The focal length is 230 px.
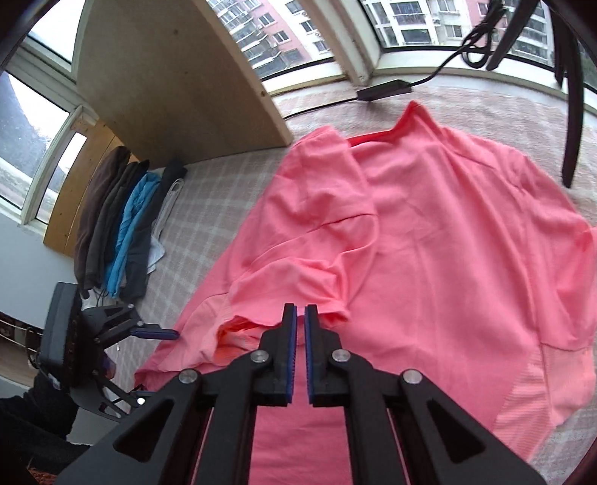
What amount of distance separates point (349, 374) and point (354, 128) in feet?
0.757

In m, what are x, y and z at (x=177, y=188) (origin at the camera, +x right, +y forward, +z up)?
(-0.228, 0.388, 0.103)

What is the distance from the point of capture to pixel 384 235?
0.158 meters

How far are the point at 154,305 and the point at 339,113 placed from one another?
37.8 cm

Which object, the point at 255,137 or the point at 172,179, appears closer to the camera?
the point at 255,137

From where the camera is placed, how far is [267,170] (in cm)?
26.7

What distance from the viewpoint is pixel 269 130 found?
0.251 metres

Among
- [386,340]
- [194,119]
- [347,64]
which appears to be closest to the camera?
[386,340]

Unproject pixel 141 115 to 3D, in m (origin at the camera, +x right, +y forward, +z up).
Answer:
(-0.298, 0.318, 0.244)

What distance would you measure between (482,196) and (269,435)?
244mm

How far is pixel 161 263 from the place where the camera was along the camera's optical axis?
0.332 metres

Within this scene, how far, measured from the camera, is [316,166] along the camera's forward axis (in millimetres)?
195

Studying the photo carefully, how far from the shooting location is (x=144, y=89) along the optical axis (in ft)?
0.814

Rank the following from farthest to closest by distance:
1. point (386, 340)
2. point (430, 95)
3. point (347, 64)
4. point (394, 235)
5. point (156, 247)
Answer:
1. point (156, 247)
2. point (347, 64)
3. point (430, 95)
4. point (394, 235)
5. point (386, 340)

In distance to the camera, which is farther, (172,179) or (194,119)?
(172,179)

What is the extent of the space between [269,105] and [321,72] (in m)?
0.127

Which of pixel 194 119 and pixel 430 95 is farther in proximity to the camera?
pixel 194 119

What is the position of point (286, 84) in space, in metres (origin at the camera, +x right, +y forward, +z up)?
(-0.020, 0.311, 0.255)

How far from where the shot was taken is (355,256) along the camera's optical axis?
0.523 ft

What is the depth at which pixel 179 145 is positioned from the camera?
36.2cm

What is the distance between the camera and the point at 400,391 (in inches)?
2.28

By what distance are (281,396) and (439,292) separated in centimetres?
11.3

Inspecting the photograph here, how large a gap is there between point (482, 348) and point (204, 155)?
1.451 feet
